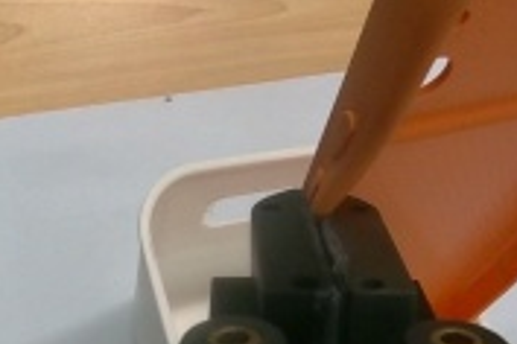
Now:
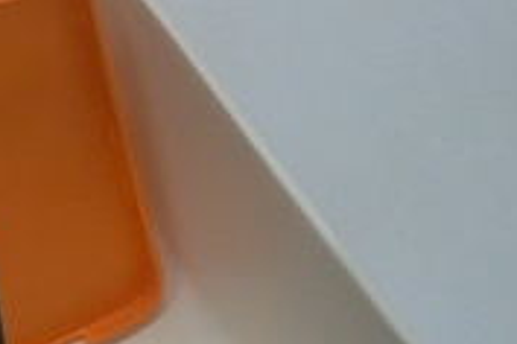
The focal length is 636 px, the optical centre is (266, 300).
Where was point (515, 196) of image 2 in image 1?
out of view
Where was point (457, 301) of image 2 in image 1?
out of view
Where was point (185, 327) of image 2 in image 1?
out of view
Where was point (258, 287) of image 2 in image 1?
out of view
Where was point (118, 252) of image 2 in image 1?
out of view
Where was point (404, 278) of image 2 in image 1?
out of view
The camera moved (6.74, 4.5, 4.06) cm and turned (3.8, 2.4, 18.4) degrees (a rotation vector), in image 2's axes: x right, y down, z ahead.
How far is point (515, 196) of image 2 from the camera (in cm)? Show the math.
Match in image 1: out of view, so can't triangulate
Depth by eye ~ 28.6 cm
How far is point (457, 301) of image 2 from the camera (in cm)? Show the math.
Match in image 1: out of view, so can't triangulate
Depth by eye ~ 25.6 cm
